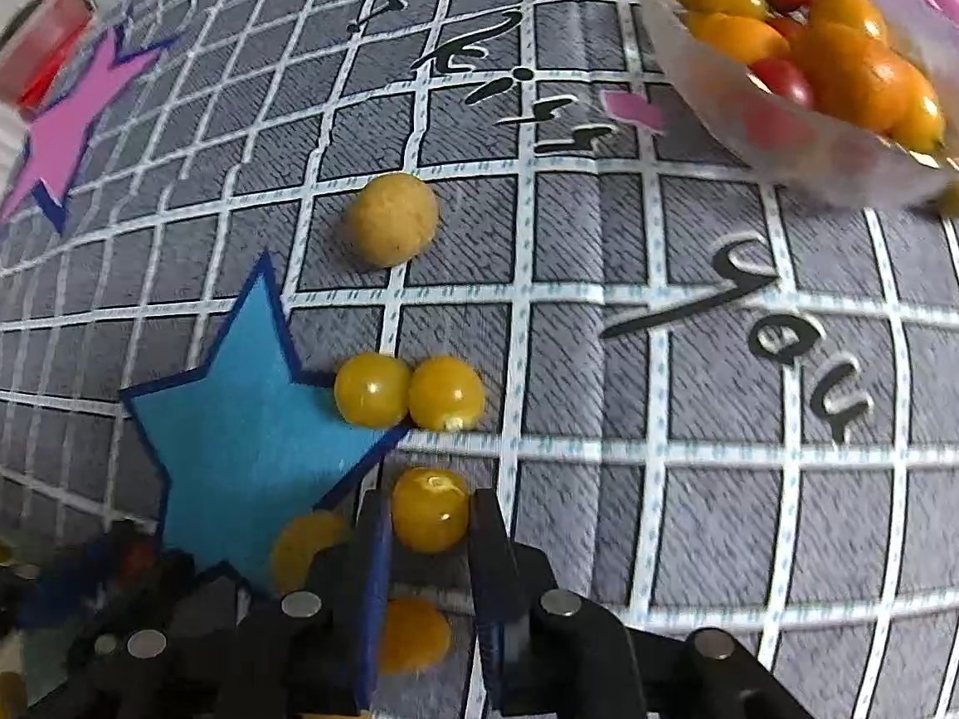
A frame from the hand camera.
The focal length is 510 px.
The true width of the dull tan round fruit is 2.8 cm.
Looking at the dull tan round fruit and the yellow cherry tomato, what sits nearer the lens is the yellow cherry tomato.
